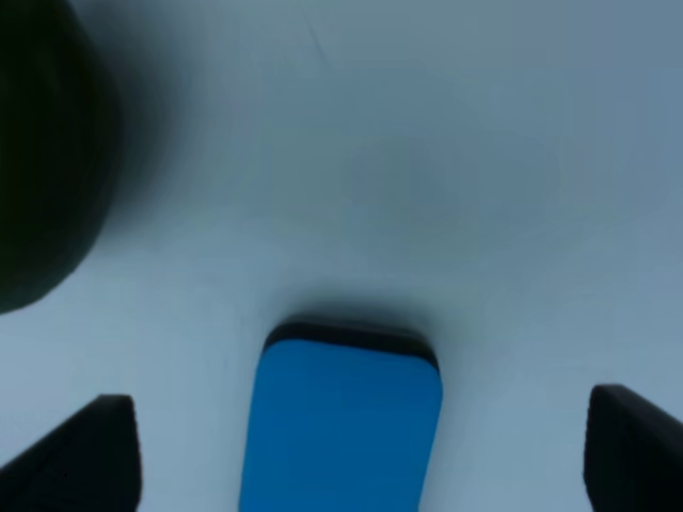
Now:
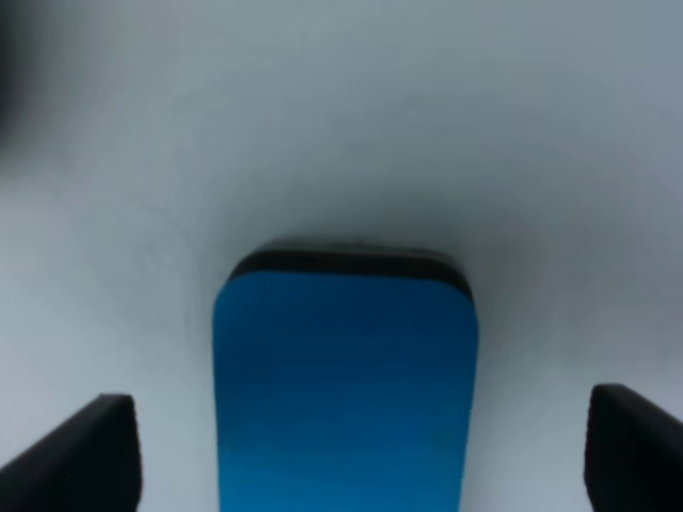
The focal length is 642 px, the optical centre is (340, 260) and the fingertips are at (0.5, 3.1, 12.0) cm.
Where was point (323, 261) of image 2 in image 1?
[336, 334]
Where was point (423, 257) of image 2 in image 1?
[407, 336]
